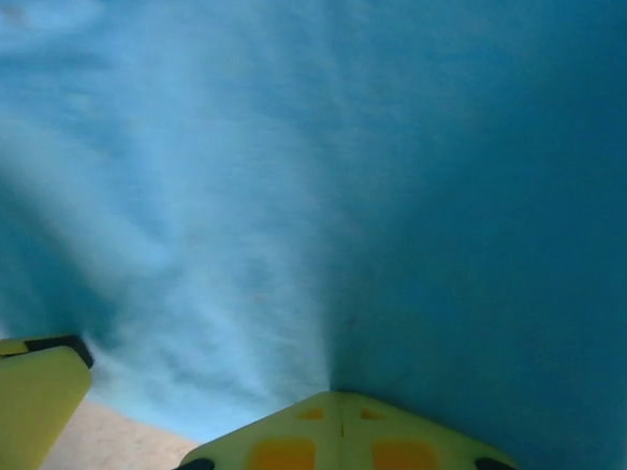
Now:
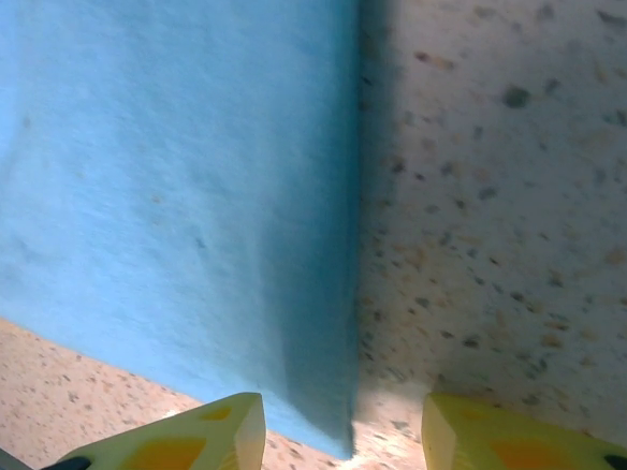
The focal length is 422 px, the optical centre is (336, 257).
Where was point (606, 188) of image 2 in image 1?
out of view
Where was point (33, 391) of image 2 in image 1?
out of view
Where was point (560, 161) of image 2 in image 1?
out of view
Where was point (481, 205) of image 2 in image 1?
out of view
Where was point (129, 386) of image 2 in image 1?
out of view
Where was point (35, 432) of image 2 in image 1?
out of view
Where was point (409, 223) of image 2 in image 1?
out of view
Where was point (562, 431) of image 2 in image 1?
on the gripper
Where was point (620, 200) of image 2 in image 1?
out of view
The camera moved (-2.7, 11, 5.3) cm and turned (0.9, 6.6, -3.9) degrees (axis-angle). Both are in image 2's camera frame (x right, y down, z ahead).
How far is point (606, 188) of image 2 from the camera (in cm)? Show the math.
In image 1: out of view, so can't triangulate
Estimated depth ≈ 6.6 cm
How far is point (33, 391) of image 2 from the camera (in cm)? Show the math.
In image 1: out of view, so can't triangulate
Estimated depth ≈ 19.1 cm
